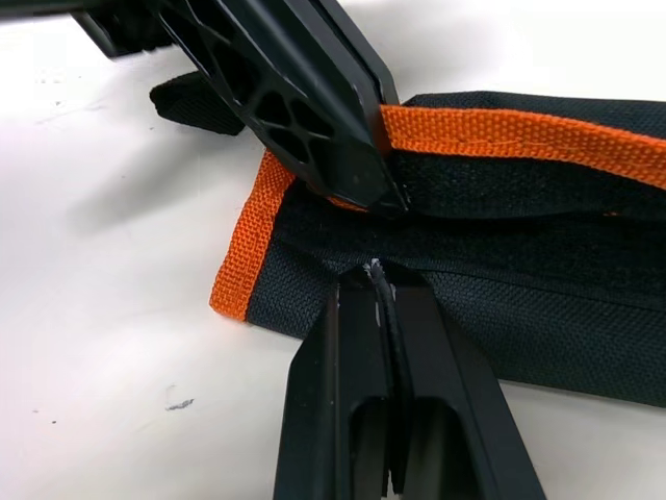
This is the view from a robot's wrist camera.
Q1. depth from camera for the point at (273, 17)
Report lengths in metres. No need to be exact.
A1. 0.08 m.

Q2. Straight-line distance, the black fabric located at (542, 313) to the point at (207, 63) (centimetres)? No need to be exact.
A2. roughly 9 cm

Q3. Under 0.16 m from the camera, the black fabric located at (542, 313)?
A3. Yes.

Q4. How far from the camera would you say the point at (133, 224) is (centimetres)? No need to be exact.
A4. About 12 cm from the camera.

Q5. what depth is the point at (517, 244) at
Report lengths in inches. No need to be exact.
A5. 4 in from the camera.

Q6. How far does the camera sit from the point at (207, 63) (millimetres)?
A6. 89 mm.

